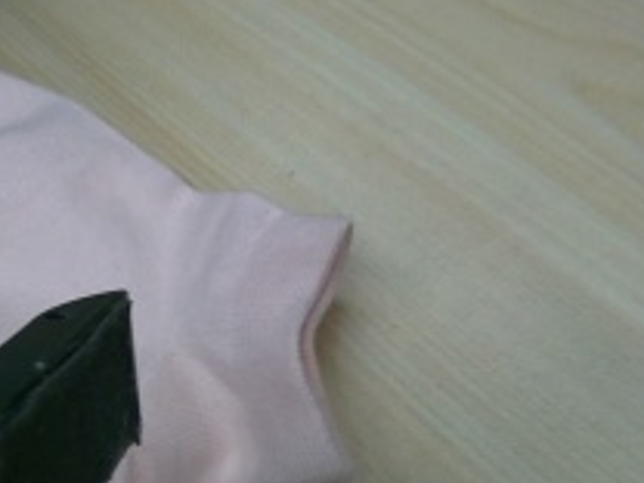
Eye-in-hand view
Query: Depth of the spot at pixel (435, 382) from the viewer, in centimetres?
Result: ~15.9 centimetres
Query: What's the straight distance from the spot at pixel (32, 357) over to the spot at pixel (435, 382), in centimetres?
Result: ~10.4 centimetres
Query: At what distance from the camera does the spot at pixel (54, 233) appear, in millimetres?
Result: ~177 millimetres
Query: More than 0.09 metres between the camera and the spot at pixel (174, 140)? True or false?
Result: True
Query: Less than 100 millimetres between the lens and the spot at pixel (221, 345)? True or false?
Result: False
